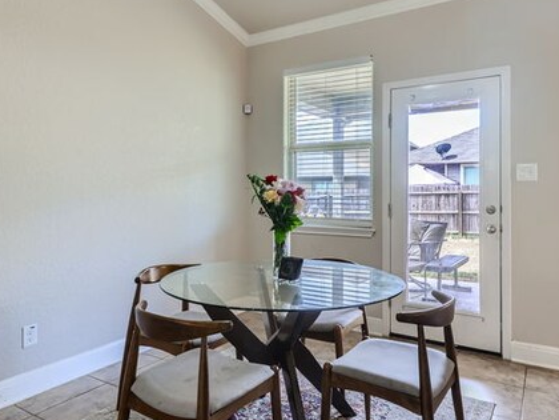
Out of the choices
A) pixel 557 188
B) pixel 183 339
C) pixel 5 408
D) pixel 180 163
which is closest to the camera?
pixel 183 339

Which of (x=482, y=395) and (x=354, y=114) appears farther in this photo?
(x=354, y=114)

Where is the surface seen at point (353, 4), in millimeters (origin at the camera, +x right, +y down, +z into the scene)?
(599, -1662, 3432)

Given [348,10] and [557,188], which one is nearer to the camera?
[557,188]

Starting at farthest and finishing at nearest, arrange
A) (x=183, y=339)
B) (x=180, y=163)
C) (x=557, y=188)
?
(x=180, y=163) > (x=557, y=188) > (x=183, y=339)

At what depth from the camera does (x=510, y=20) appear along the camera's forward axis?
2.92m

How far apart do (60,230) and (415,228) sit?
8.10ft

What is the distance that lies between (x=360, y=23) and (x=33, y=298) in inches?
122

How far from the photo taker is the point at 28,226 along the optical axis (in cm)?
250

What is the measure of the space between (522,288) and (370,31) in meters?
2.25

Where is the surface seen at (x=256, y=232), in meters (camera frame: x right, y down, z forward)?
(-0.22, 0.21, 4.21)

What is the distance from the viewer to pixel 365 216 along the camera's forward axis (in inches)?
141

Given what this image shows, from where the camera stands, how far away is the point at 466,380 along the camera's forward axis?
271 cm

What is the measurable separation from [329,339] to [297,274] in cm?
42

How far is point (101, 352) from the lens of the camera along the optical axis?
2943 millimetres

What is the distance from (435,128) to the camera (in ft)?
10.5

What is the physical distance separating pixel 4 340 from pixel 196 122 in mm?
2041

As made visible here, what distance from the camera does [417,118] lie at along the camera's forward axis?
3283mm

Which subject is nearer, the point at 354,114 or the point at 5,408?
the point at 5,408

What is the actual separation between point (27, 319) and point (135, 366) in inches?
49.7

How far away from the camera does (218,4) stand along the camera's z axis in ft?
12.1

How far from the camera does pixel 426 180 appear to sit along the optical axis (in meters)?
3.25

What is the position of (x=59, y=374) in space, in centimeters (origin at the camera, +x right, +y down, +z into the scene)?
(-134, 99, 269)
